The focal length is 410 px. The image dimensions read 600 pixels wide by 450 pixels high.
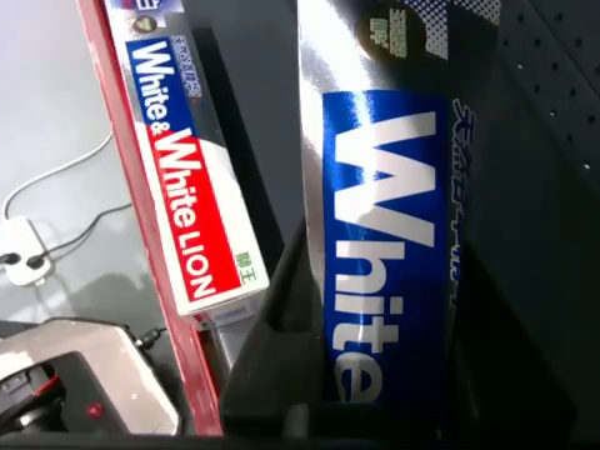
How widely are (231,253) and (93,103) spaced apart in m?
1.278

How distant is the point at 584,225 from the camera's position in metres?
0.287

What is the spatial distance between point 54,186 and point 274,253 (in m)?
1.164

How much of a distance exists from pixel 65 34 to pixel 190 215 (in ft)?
4.758

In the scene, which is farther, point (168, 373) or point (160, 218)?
point (168, 373)

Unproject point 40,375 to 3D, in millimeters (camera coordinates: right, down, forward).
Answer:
(-536, 314, 909)

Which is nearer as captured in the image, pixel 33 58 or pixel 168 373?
pixel 168 373

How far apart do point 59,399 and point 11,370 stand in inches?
4.44

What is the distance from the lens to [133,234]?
1.164m

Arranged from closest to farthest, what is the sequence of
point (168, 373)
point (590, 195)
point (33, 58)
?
point (590, 195) < point (168, 373) < point (33, 58)

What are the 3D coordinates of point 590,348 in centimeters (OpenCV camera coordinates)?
(19.0, 8.1, 25.3)

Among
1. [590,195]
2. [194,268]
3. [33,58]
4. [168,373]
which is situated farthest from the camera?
[33,58]

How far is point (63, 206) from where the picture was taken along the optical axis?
3.920ft

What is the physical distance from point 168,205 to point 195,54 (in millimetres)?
101

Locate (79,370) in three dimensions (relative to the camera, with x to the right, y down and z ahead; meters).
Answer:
(-0.465, 0.309, 0.919)

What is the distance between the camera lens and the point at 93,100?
1.287 metres

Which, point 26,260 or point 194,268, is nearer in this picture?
point 194,268

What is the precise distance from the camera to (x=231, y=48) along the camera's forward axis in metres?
0.337

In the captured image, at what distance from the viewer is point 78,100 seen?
1.285m

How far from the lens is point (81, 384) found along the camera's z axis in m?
0.912

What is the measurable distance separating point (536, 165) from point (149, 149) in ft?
0.889

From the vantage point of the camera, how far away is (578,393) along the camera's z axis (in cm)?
24.3

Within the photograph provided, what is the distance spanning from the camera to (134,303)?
110.6cm
